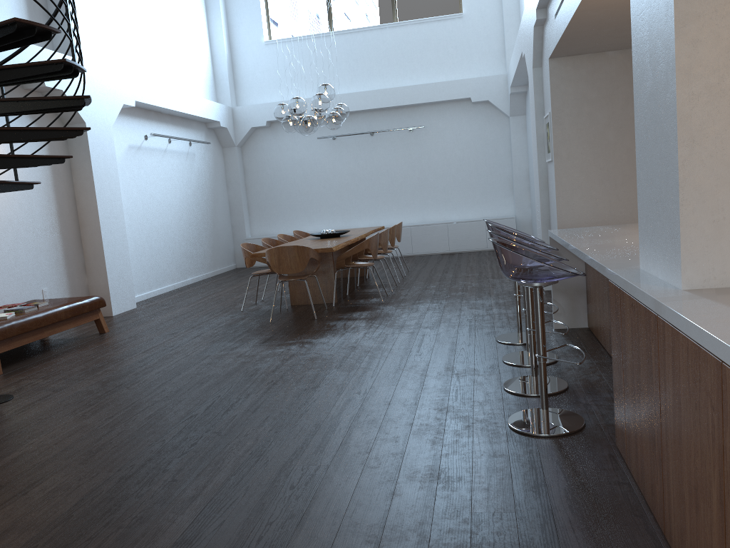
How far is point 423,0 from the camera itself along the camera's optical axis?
42.0ft

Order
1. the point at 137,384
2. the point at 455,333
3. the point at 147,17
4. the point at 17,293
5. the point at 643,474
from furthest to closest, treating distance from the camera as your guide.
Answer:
the point at 147,17 > the point at 17,293 > the point at 455,333 > the point at 137,384 > the point at 643,474

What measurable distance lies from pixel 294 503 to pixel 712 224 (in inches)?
78.5

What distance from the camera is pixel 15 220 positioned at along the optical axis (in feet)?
23.7

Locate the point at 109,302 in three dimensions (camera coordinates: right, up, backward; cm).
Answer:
(-342, -38, -845)

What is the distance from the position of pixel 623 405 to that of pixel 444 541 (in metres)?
1.04

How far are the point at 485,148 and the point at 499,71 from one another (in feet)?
4.91

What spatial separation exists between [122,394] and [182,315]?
3419 millimetres

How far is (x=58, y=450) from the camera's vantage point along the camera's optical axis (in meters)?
3.65

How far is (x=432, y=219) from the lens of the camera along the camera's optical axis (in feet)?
42.7

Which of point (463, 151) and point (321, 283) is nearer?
point (321, 283)

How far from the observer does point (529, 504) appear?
2556mm

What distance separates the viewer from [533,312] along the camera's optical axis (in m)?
3.93

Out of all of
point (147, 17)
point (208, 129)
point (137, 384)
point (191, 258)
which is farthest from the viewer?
point (208, 129)

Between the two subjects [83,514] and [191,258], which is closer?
[83,514]

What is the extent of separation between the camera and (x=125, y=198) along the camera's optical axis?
374 inches

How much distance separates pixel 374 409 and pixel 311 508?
1.22 meters

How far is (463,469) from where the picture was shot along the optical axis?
2.93 metres

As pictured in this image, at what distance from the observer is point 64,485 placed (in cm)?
315

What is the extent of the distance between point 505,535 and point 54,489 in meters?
2.20

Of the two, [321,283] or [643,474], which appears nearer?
[643,474]

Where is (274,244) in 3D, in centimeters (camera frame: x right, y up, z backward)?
(-129, 42, -900)

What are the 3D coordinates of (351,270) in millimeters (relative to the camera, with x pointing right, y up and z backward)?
(-214, 52, -10256)
